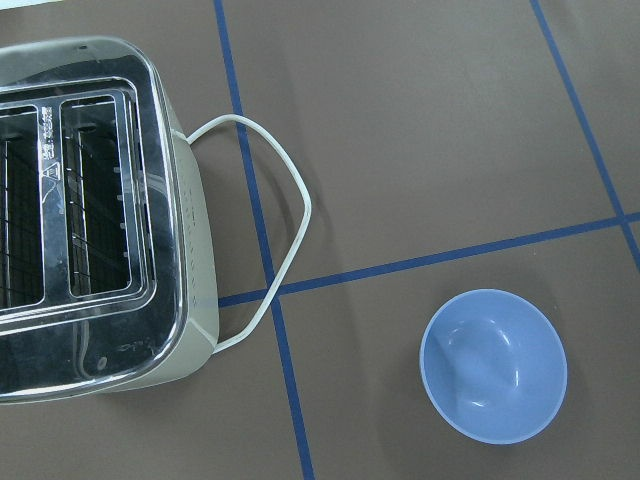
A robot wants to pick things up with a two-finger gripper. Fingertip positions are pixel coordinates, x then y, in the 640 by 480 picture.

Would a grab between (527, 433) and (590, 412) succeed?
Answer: No

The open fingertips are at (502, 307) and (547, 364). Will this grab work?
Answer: No

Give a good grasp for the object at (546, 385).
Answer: [[475, 283], [480, 341]]

